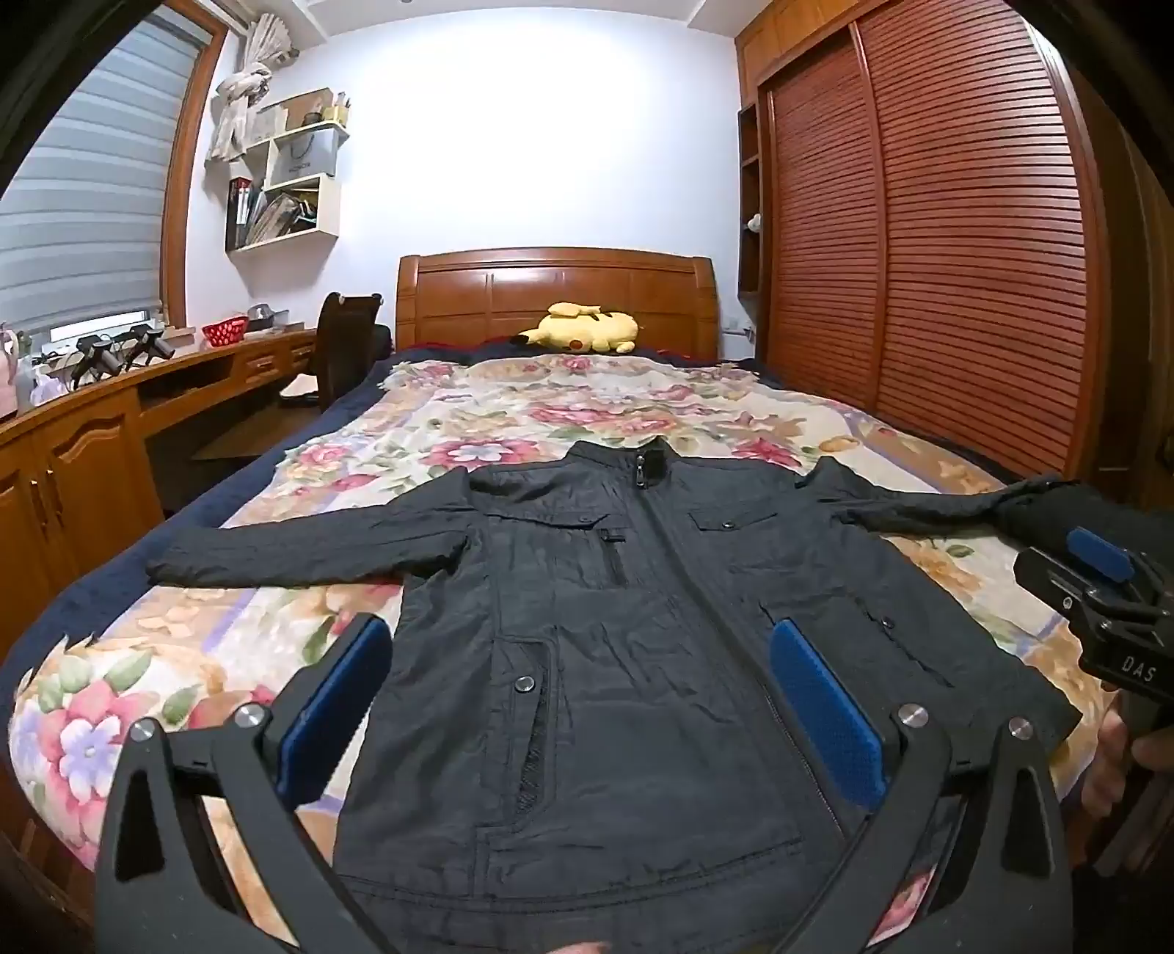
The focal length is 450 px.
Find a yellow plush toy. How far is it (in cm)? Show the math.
Pixel: (580, 329)
Endpoints: (539, 323), (636, 335)
Size in pixels = sqrt((636 - 539)**2 + (335 - 323)**2) = 98 px
Real size ~ 38.9 cm
Depth = focal length * real size / size in pixels = 450 * 38.9 / 98 = 178.6 cm
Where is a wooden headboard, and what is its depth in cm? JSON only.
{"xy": [462, 299], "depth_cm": 181.1}
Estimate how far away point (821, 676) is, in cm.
7.6
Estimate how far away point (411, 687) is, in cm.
27.6
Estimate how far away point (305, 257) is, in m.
1.686
